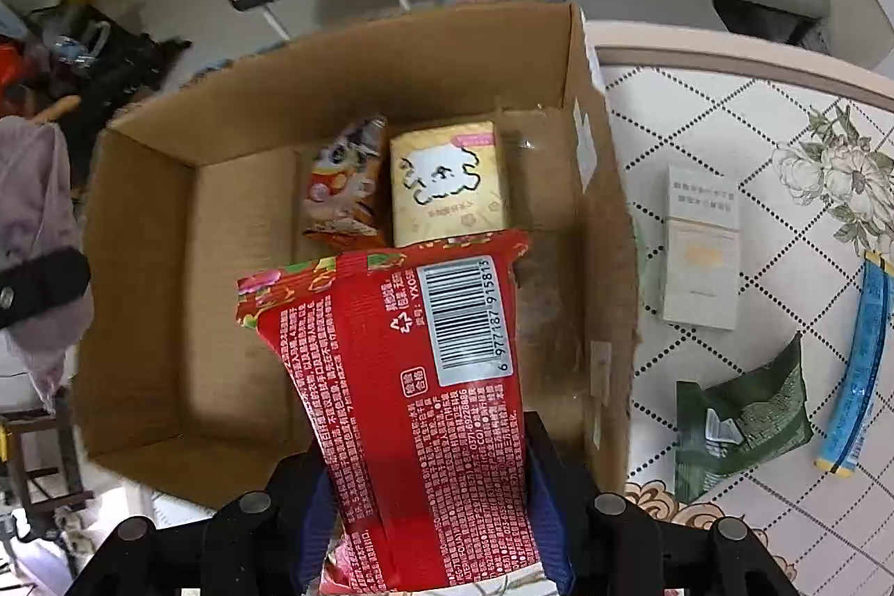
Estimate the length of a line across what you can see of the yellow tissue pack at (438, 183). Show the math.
Real span ~ 6.2 cm
Edges: (391, 191), (500, 173)
Span in pixels = sqrt((500 - 391)**2 + (191 - 173)**2) = 110 px
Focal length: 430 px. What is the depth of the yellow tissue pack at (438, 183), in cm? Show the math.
Distance = focal length * real span / span in pixels = 430 * 6.2 / 110 = 24.2 cm
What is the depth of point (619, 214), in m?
0.158
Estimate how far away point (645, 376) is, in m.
0.249
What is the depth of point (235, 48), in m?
1.264
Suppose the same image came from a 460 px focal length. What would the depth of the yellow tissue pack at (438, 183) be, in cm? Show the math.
Distance = focal length * real span / span in pixels = 460 * 6.2 / 110 = 25.9 cm
